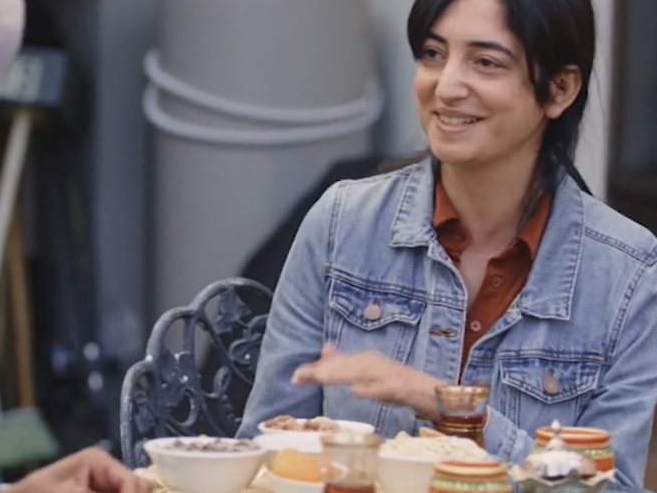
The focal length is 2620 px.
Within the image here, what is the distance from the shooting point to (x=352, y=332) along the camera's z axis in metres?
4.43

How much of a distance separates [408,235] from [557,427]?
102 cm

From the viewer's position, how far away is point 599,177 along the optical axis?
7.44 m

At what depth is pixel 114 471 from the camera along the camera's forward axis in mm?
3294

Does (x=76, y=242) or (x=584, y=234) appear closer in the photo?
(x=584, y=234)

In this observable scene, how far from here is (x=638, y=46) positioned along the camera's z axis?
11859mm

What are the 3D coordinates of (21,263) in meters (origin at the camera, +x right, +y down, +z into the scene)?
(-1.01, 0.06, 8.59)

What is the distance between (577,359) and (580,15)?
589 millimetres

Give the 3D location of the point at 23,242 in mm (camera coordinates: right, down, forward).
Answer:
(-1029, -13, 8828)

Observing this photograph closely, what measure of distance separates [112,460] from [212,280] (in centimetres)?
482

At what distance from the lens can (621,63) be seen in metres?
11.7

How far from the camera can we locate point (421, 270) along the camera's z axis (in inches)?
174

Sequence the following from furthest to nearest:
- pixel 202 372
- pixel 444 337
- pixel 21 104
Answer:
pixel 21 104 → pixel 202 372 → pixel 444 337

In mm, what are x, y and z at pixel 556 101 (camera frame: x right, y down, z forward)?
(391, -249, 4500)

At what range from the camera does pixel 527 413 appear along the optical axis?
4242 millimetres

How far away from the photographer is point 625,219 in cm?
451

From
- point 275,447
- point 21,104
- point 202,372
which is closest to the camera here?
point 275,447

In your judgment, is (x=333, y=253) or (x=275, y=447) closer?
(x=275, y=447)

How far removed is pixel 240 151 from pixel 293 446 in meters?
4.58

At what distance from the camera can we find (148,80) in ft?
28.1

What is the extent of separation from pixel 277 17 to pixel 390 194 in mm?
3421

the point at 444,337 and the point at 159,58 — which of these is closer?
the point at 444,337

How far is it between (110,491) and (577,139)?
64.3 inches
